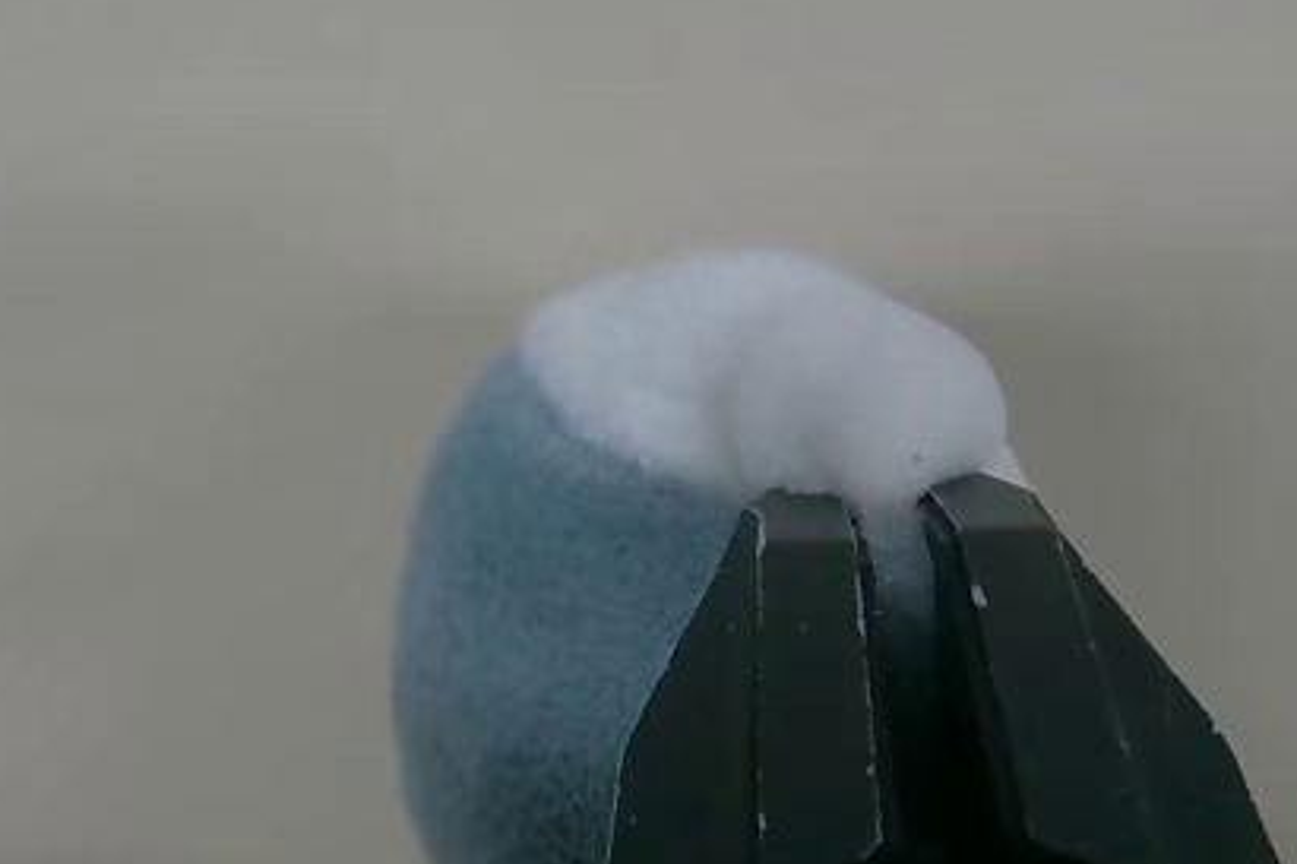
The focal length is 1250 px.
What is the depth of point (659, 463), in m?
0.100
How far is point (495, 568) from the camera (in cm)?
10.2
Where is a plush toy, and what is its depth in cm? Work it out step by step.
Location: (672, 390)
Edges: (423, 838), (866, 289)
Apparent span = √((866 − 423)² + (838 − 289)²) = 705 px
Actual span ≈ 5.9 cm
Depth = focal length × actual span ÷ apparent span = 1250 × 5.9 ÷ 705 = 10.5 cm
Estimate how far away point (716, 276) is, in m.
0.107
